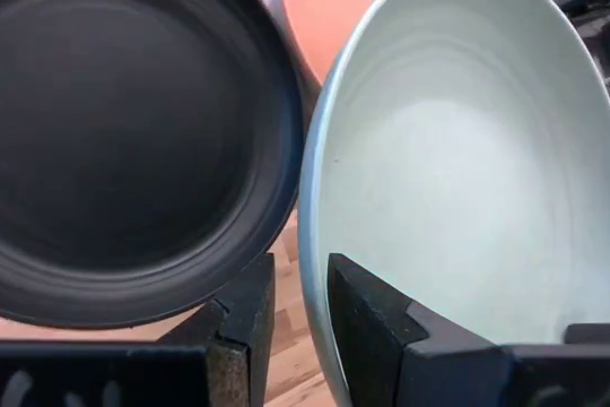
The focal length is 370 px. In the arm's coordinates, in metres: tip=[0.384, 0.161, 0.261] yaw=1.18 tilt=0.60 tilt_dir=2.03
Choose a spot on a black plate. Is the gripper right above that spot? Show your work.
Black plate: pixel (105, 111)
Where the gripper would land: (221, 258)
Error right in the picture ≈ -0.058 m
Error up in the picture ≈ 0.070 m
Picture right, in the arm's axes = (cos(yaw), sin(yaw)) = (cos(1.18), sin(1.18)) = (0.381, 0.925)
Picture up, in the arm's axes = (-sin(yaw), cos(yaw)) = (-0.925, 0.381)
Move = error right × picture right + error up × picture up = -0.058 × (0.381, 0.925) + 0.070 × (-0.925, 0.381) = (-0.087, -0.027) m
Target = tip + move = (0.384, 0.161) + (-0.087, -0.027) = (0.297, 0.134) m
Length of the move = √((-0.087)² + (-0.027)²) = 0.091 m
Lined up (within 0.02 m)? 0.091 ≥ 0.02, so no
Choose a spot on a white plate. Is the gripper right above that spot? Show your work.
White plate: pixel (464, 188)
Where the gripper would land: (221, 258)
Error right in the picture ≈ 0.098 m
Error up in the picture ≈ 0.033 m
Picture right, in the arm's axes = (cos(yaw), sin(yaw)) = (cos(1.18), sin(1.18)) = (0.381, 0.925)
Picture up, in the arm's axes = (-sin(yaw), cos(yaw)) = (-0.925, 0.381)
Move = error right × picture right + error up × picture up = 0.098 × (0.381, 0.925) + 0.033 × (-0.925, 0.381) = (0.007, 0.103) m
Target = tip + move = (0.384, 0.161) + (0.007, 0.103) = (0.391, 0.264) m
Length of the move = √(0.007² + 0.103²) = 0.103 m
Lined up (within 0.02 m)? 0.103 ≥ 0.02, so no
